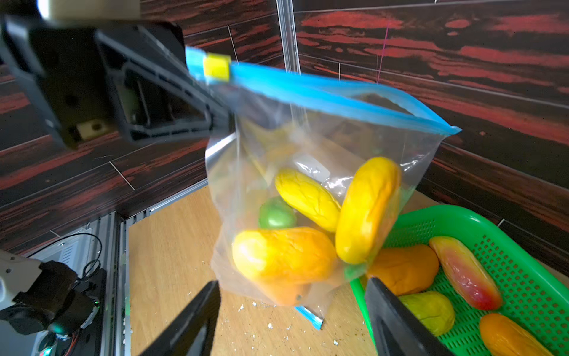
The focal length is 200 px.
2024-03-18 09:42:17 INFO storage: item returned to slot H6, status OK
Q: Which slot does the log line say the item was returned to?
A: Slot H6
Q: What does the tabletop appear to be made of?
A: It appears to be made of light-coloured wood or a wood-look laminate.
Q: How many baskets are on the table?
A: Just one
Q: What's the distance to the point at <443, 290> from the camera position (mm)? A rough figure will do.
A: approximately 350 mm
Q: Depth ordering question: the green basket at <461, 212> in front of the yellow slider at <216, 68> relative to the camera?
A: no
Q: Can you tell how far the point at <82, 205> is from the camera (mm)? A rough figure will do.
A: approximately 596 mm
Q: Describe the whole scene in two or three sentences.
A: A black robot gripper holds up the rim of a clear zip bag that has yellow, orange and green produce inside it. Behind the bag, a green container with more fruit-like items sits on a light wooden table. The wall at the back has dark panels with reddish streaks.
